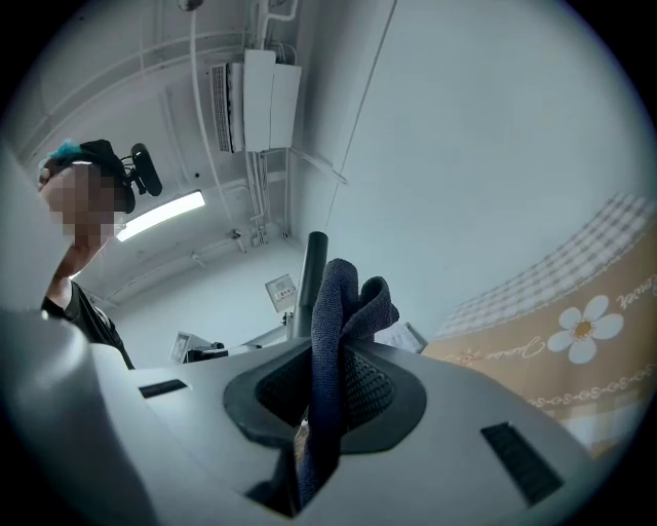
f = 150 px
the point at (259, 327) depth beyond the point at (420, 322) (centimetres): 104
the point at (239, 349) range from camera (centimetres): 21
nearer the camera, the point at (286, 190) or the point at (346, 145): point at (346, 145)
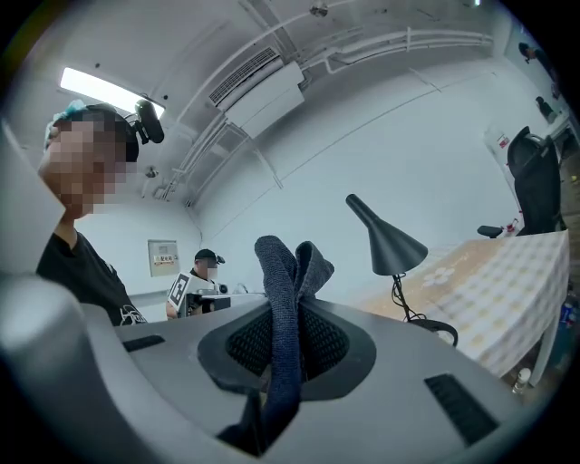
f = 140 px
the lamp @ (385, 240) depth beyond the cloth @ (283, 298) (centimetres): 20
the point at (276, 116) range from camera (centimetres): 146
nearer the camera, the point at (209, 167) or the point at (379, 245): point at (379, 245)
